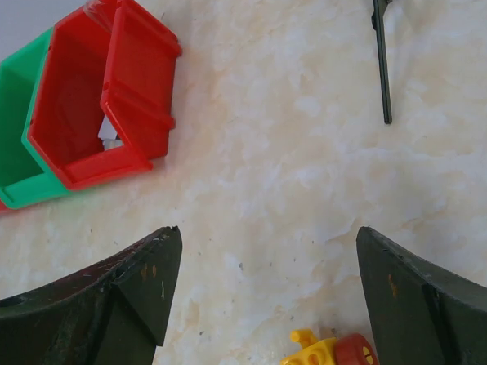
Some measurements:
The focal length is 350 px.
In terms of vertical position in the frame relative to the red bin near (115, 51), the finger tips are further down.
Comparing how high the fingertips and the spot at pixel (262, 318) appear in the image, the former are higher.
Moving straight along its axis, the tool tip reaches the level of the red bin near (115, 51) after 204 millimeters.
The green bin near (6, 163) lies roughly 418 millimeters from the fingertips.
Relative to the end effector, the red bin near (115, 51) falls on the left.
